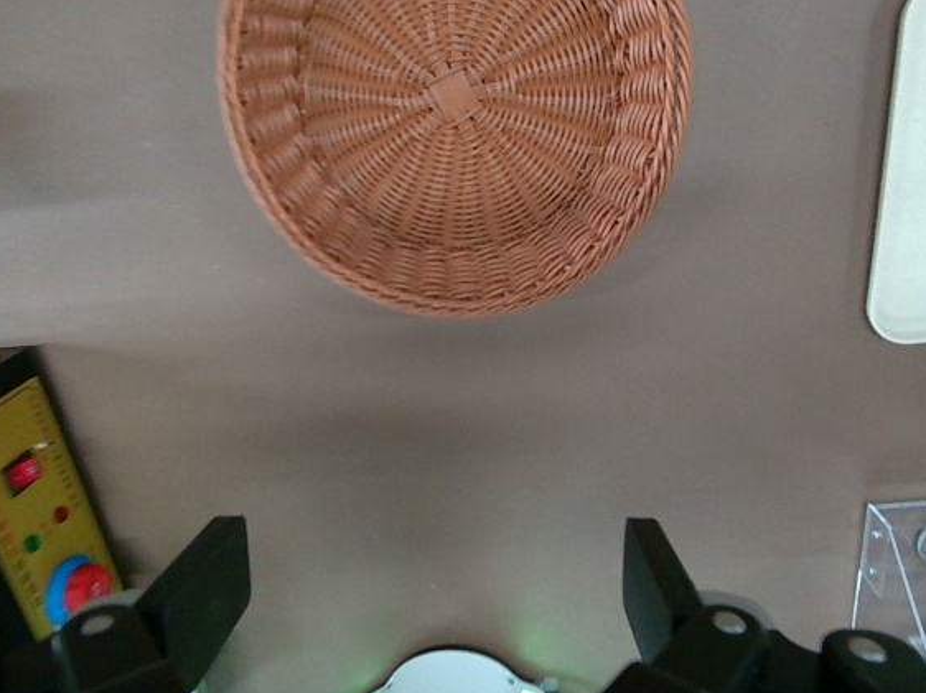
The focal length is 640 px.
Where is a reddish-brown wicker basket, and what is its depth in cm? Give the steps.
Position in the image: (457, 93)
Endpoints: (228, 117), (686, 117)
Size in the image = 686 − 228 = 458 px
Actual size ≈ 28.8 cm
Depth = focal length × actual size ÷ size in the image = 640 × 28.8 ÷ 458 = 40.2 cm
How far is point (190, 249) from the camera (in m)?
0.50
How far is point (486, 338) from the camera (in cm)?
51.6
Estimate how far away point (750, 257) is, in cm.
48.4
